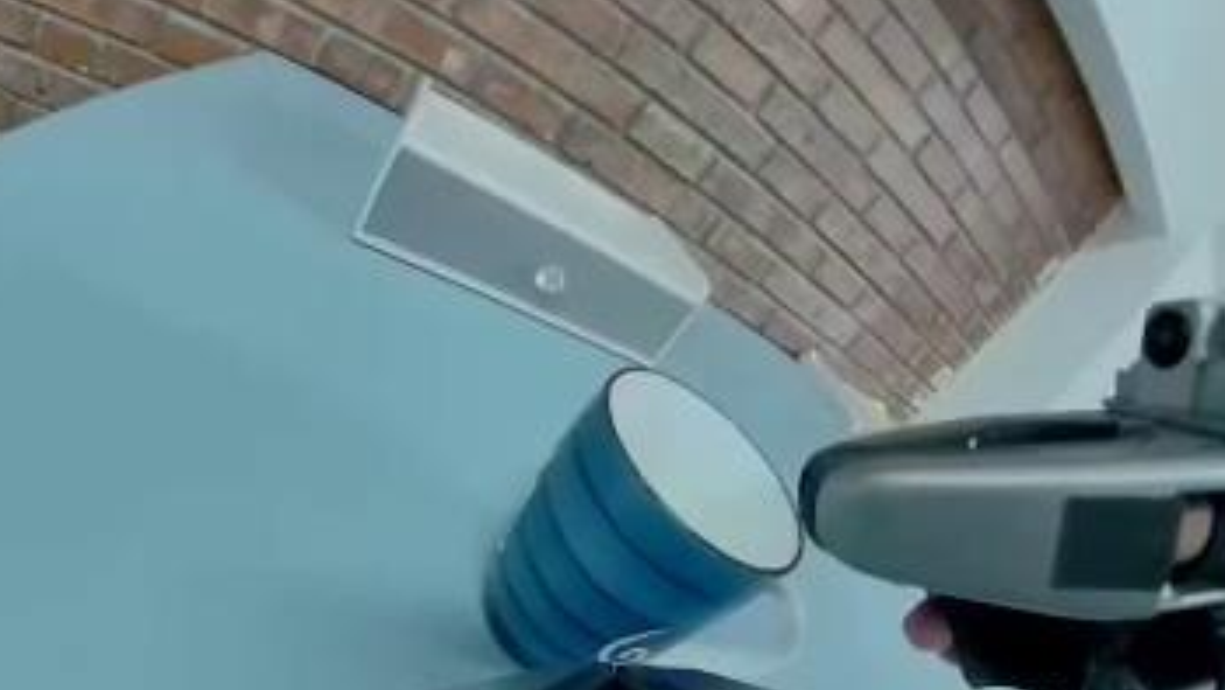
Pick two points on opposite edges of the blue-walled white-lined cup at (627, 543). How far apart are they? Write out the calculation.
Real span: about 6.0 cm
Edges: (545, 474), (717, 618)
Span in pixels = sqrt((717 - 545)^2 + (618 - 474)^2) = 224 px
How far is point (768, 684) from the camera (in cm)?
23.5
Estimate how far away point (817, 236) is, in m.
0.716
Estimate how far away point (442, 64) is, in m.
0.505
